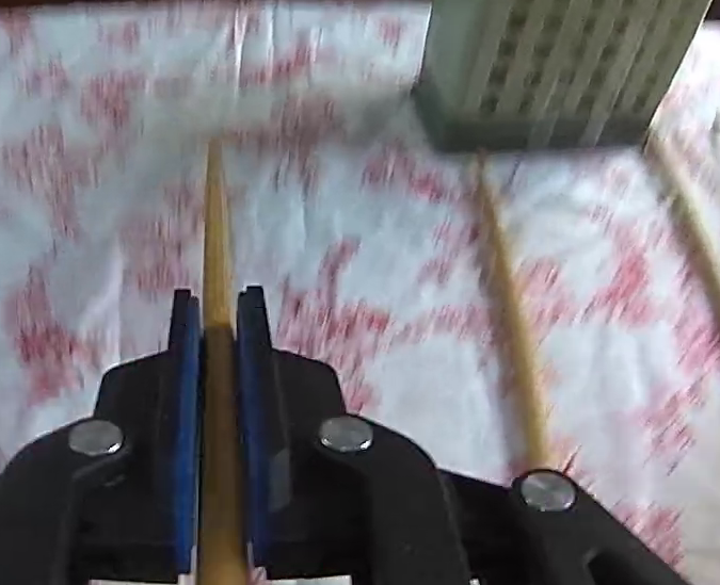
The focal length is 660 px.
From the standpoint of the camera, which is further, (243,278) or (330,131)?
(330,131)

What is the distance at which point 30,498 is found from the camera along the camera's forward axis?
63 millimetres

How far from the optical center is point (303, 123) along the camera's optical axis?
11.66 inches

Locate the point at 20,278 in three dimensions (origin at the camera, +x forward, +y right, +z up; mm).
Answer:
(220, -124, 1)

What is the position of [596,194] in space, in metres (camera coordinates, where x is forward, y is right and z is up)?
(0.297, 0.114, 0.041)

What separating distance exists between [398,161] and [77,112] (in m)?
0.15

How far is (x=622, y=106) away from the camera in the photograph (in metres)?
0.30

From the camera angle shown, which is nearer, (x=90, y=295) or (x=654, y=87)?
(x=90, y=295)

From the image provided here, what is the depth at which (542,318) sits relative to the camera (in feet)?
0.82

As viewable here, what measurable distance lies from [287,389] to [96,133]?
0.23 meters

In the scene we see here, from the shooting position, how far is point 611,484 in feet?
0.69

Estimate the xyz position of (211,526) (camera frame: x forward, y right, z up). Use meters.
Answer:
(0.082, -0.018, -0.032)

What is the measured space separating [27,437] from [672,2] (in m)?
0.30

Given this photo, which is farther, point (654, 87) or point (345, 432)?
point (654, 87)

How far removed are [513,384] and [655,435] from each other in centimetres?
6.0

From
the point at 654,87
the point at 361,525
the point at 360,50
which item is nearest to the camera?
the point at 361,525

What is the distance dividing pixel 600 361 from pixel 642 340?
25 millimetres

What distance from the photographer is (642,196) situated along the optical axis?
0.30m

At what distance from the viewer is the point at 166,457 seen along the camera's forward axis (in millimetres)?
77

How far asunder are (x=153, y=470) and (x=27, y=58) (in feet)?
1.00

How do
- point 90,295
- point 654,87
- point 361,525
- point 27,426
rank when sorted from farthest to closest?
point 654,87 → point 90,295 → point 27,426 → point 361,525

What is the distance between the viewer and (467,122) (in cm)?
28.5

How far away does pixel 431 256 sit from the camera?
0.26 m
